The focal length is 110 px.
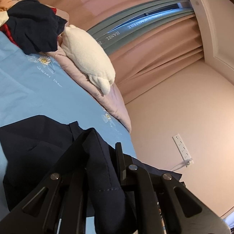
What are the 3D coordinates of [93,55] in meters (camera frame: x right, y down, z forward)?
(-0.128, -0.345, 0.545)

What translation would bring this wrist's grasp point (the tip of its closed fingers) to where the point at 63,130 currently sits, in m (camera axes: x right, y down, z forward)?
(-0.159, 0.003, 0.179)

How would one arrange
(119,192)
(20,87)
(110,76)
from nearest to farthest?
1. (119,192)
2. (20,87)
3. (110,76)

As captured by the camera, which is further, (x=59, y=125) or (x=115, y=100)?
(x=115, y=100)

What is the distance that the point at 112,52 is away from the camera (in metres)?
1.133

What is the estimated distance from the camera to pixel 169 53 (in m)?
1.229

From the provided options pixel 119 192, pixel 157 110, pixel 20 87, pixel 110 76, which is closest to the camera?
pixel 119 192

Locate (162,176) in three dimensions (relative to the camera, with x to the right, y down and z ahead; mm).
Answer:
(33, 43, 66)

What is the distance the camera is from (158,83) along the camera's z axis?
159.6 centimetres

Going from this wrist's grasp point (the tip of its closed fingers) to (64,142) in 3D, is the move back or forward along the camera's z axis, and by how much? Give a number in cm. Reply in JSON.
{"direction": "forward", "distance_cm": 15.8}

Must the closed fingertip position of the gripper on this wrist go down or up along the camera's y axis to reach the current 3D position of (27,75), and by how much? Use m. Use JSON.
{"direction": "up", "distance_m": 0.183}

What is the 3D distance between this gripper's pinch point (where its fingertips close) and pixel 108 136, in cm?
50.3

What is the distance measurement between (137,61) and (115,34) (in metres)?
0.463

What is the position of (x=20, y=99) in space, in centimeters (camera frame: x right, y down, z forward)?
(-26.6, -4.9, 21.5)

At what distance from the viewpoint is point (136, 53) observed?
1198mm

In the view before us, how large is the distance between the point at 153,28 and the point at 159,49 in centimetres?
30.4

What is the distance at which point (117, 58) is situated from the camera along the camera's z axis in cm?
120.2

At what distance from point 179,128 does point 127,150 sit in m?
0.728

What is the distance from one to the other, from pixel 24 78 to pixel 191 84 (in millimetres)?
1745

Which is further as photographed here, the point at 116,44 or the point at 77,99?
the point at 116,44

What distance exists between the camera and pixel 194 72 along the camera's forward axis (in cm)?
131.3

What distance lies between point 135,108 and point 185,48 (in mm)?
1250

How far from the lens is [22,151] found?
0.151 m

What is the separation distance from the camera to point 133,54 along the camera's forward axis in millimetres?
1204

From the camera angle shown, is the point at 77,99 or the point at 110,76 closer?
the point at 77,99

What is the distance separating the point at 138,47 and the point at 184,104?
903 mm

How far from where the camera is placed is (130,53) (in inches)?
46.67
